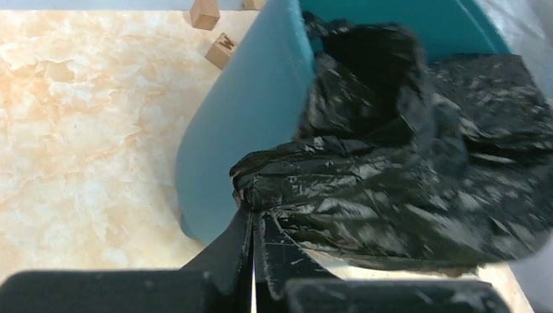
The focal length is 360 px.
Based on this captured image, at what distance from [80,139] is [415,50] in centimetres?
32.6

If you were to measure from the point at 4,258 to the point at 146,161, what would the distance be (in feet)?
0.514

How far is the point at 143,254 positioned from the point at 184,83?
22.0 cm

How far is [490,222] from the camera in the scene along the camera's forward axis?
17.4cm

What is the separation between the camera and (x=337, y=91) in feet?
0.533

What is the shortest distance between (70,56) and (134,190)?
168mm

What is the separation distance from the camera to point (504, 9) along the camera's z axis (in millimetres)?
370

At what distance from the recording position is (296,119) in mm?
170

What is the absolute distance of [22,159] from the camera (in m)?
0.323

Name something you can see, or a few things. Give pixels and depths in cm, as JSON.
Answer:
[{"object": "bag", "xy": [396, 188], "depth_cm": 14.0}, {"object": "bin wall", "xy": [246, 121], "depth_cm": 20.9}]

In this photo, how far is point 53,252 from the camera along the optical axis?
31.0cm

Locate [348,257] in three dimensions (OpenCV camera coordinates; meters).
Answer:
(0.025, 0.036, 0.129)

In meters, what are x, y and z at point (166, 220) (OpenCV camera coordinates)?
(-0.118, 0.069, 0.378)

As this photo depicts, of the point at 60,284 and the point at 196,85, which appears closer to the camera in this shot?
the point at 60,284

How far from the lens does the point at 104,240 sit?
0.336 m

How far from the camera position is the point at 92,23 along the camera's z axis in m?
0.416

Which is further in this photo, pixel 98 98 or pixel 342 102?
pixel 98 98

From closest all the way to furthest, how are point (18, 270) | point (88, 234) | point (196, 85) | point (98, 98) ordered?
point (18, 270) → point (88, 234) → point (98, 98) → point (196, 85)
